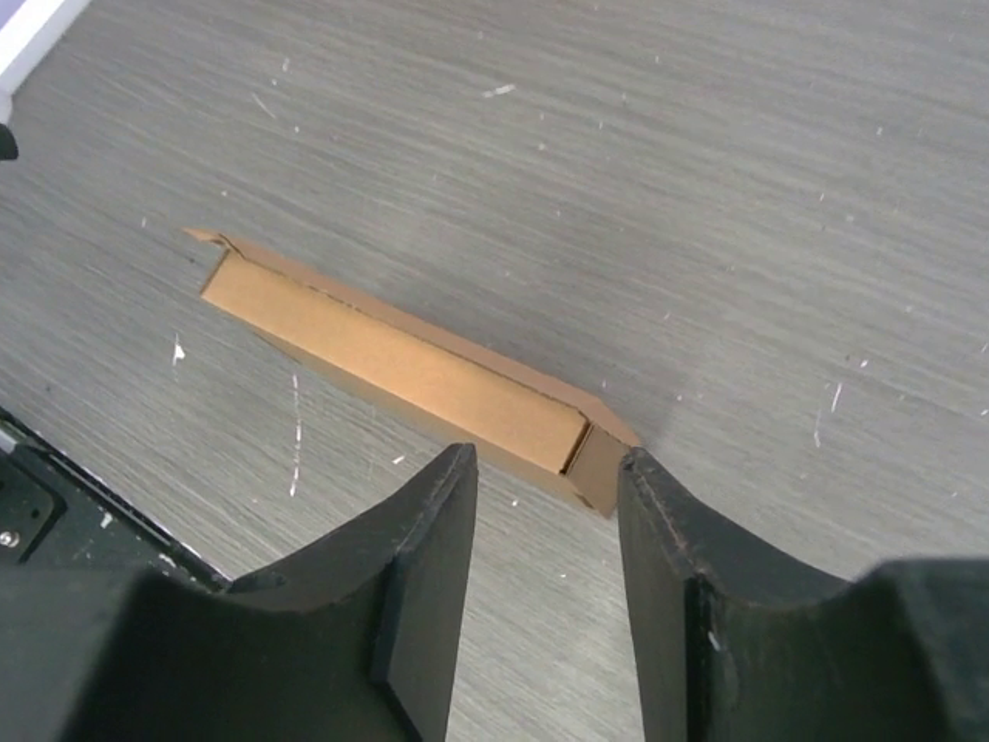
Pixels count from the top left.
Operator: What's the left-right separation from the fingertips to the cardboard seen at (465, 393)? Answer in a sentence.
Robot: Lining my fingers up with the cardboard takes a sideways move of 0.032 m to the left.
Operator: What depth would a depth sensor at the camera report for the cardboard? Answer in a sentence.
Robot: The z-distance from the camera to the cardboard is 0.266 m.
